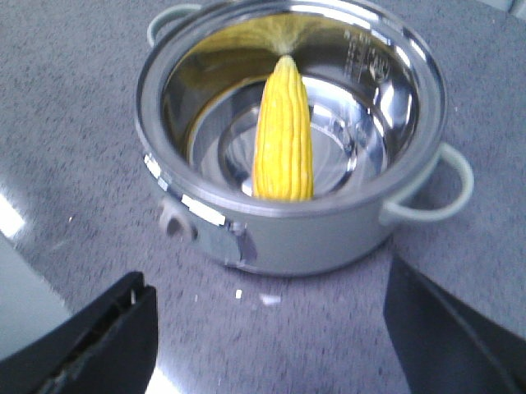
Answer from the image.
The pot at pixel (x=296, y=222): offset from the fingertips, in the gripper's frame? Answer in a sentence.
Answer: Shift 1.9 cm to the right, 4.3 cm down and 14.1 cm forward.
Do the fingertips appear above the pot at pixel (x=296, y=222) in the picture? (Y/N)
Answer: N.
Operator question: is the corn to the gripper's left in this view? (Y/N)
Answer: N
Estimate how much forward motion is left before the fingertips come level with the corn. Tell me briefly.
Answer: 23.6 cm along the approach axis.
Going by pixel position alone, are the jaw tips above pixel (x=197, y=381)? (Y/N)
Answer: Y.
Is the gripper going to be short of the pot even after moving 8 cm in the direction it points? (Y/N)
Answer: Y
